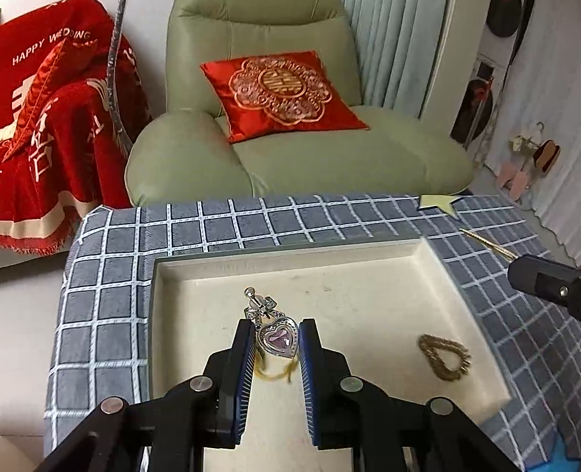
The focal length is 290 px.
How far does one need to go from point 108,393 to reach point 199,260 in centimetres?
14.4

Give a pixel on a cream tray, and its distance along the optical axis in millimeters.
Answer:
(465, 308), 254 millimeters

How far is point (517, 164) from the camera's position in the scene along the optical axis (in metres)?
1.688

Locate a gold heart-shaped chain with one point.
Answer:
[446,358]

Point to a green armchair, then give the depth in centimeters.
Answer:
[299, 118], 76.6 centimeters

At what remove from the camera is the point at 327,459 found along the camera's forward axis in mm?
167

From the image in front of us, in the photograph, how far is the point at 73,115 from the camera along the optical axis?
50.2 cm

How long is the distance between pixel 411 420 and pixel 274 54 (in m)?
1.057

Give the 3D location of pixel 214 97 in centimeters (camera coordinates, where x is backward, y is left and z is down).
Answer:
(-88.6, 25.0, -46.8)

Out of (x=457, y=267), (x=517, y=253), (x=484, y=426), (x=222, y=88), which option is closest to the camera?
(x=484, y=426)

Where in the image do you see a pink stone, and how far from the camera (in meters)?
(277, 339), 0.127 meters

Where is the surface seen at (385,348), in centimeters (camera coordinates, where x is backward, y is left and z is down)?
(-24.1, -8.7, 9.9)

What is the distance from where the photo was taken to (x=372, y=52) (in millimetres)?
1069

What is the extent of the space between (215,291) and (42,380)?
0.831 metres

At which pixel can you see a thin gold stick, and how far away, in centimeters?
[489,244], 38.4 centimeters

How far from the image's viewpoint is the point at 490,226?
0.422 metres

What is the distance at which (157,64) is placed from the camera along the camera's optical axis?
1143 millimetres

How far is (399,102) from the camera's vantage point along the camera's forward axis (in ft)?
3.490

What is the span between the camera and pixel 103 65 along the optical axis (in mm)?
796

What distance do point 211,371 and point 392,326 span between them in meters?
0.217

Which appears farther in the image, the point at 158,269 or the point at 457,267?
the point at 457,267

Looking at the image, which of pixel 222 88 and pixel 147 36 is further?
pixel 147 36
